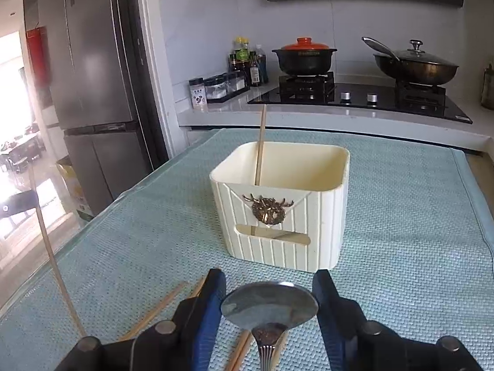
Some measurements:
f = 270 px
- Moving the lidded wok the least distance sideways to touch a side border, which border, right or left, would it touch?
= right
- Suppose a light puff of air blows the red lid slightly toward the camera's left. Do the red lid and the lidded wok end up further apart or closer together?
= further apart
